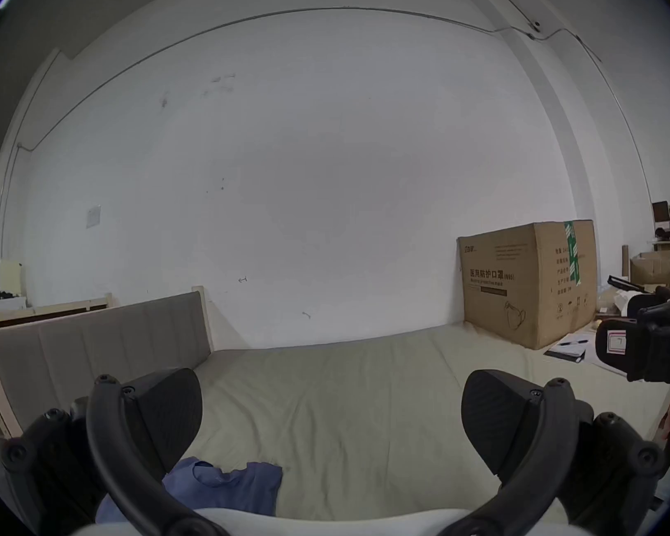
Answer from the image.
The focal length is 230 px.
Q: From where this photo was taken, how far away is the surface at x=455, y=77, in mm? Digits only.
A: 1197
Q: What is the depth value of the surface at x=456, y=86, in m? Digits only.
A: 1.202
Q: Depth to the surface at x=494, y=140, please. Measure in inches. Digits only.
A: 48.0
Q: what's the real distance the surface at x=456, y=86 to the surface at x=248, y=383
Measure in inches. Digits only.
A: 85.6
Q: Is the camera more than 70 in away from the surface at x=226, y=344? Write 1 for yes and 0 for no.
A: 0
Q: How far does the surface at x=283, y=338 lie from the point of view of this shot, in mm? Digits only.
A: 1241
